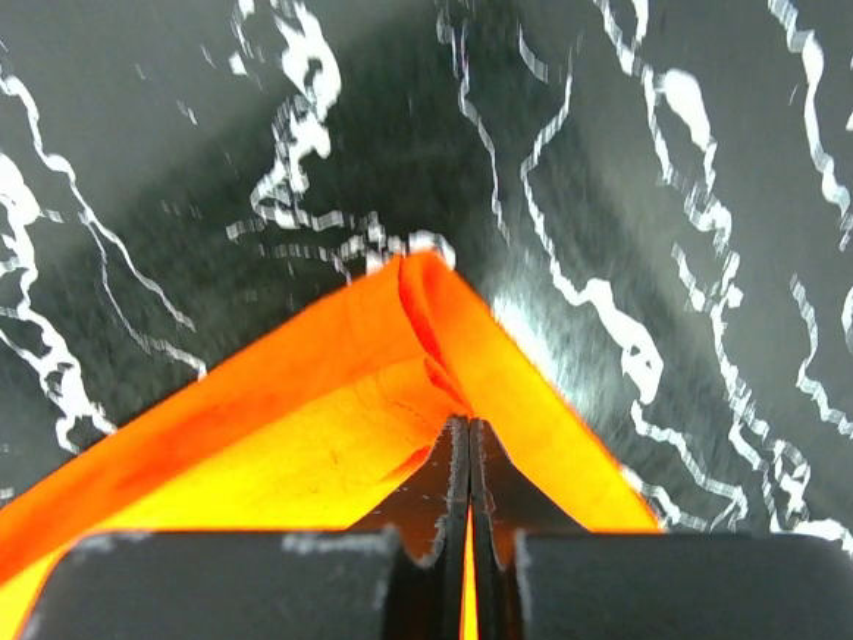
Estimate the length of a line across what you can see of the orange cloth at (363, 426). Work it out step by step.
True size: about 20.2 cm
Edge pixels: (24, 495), (551, 389)
Apparent size = sqrt((551 - 24)^2 + (495 - 389)^2) = 538 px
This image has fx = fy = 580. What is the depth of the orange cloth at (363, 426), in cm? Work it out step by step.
Depth = focal length * true size / apparent size = 580 * 20.2 / 538 = 21.8 cm
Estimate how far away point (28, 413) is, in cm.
20.7
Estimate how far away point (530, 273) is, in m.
0.207
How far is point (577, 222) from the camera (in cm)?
20.3
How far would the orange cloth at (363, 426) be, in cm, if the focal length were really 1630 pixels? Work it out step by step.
Depth = focal length * true size / apparent size = 1630 * 20.2 / 538 = 61.2 cm
